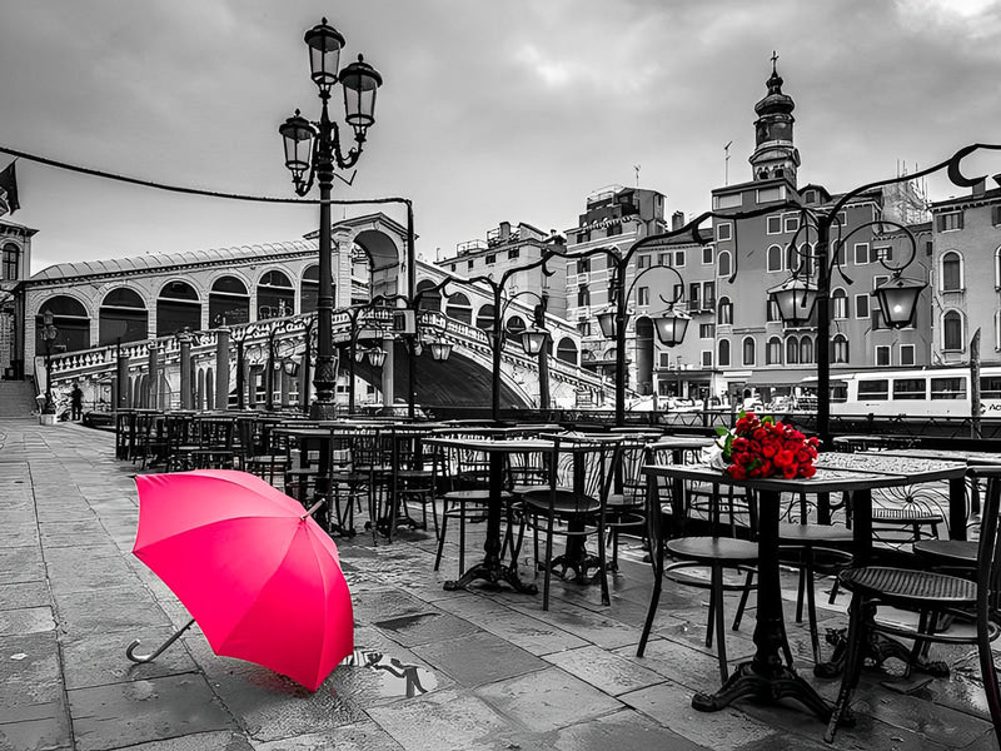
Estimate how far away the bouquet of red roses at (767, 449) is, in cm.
283.8
